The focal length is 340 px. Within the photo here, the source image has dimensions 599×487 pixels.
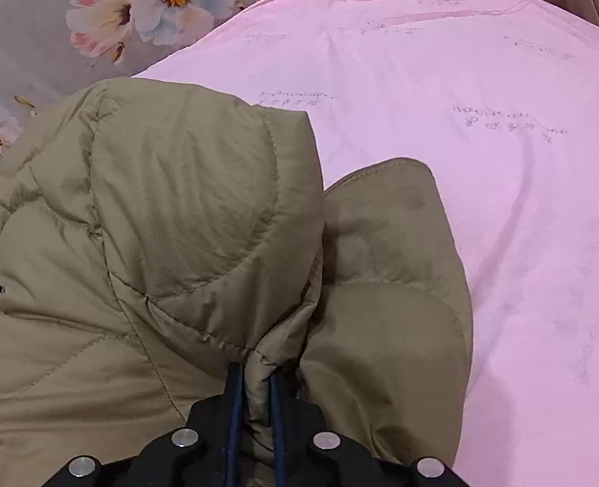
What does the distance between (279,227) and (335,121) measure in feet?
0.663

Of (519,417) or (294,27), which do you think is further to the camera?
(294,27)

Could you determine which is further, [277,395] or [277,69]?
[277,69]

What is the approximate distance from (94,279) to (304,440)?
0.317ft

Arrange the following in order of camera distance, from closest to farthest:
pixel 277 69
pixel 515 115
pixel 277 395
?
pixel 277 395 → pixel 515 115 → pixel 277 69

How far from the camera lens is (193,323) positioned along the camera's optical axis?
0.343 feet

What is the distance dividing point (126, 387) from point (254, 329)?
0.173ft

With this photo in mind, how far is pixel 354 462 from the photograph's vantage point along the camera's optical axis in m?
0.062

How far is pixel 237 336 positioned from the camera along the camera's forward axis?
0.108m

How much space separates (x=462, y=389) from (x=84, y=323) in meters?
0.142

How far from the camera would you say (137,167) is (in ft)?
0.357

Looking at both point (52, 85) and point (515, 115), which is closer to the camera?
point (515, 115)

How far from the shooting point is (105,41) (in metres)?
0.568

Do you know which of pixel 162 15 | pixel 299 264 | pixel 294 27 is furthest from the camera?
pixel 162 15

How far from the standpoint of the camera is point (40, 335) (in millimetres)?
107

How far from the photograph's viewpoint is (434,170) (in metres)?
0.209

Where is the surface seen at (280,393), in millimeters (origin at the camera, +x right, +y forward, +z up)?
(-5, 92, -44)

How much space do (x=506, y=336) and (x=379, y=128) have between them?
0.597ft

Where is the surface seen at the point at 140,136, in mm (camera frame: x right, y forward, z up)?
(-58, 113, 42)

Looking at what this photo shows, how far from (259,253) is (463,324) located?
0.259 ft

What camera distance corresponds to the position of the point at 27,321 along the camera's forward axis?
4.30 inches

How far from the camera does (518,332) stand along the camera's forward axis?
0.430 feet

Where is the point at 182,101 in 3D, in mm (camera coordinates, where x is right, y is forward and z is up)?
(-43, 118, 57)
